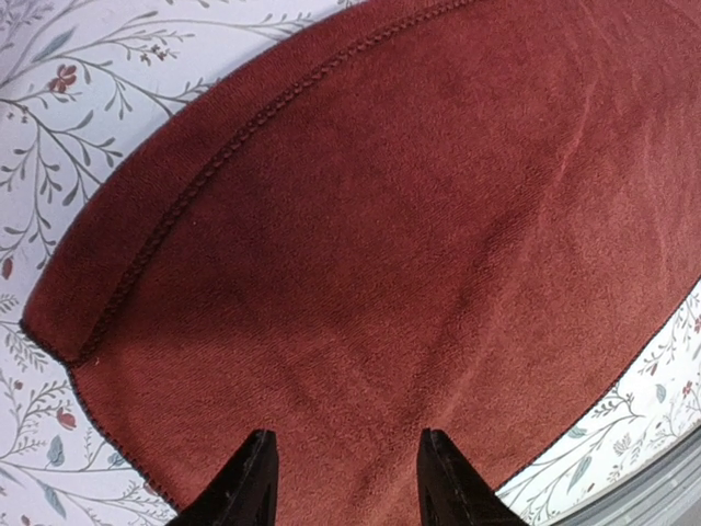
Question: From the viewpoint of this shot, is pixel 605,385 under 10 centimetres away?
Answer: no

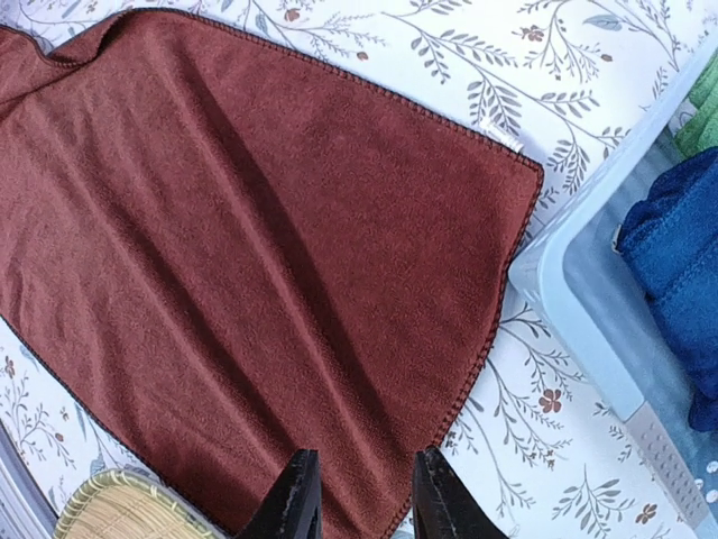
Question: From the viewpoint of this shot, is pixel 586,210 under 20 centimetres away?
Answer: yes

